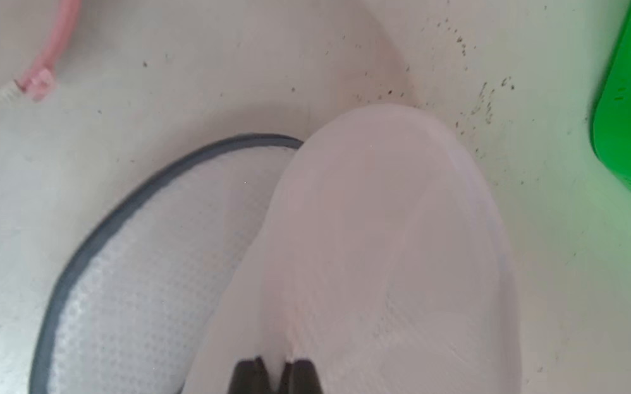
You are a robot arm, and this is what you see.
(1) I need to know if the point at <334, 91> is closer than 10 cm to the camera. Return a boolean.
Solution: false
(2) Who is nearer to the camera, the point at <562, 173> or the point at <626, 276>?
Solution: the point at <562, 173>
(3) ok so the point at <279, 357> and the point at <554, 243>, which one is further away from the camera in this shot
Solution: the point at <554, 243>
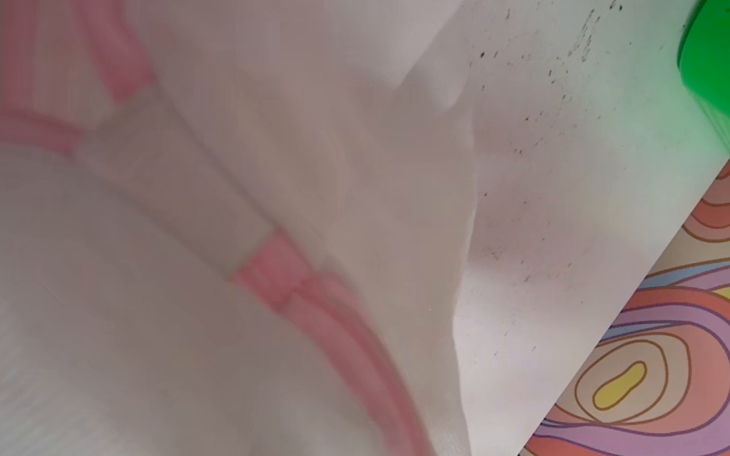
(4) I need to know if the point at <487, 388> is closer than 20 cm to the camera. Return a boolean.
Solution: false
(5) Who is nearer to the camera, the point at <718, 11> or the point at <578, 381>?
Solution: the point at <718, 11>
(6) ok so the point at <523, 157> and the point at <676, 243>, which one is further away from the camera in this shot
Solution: the point at <676, 243>
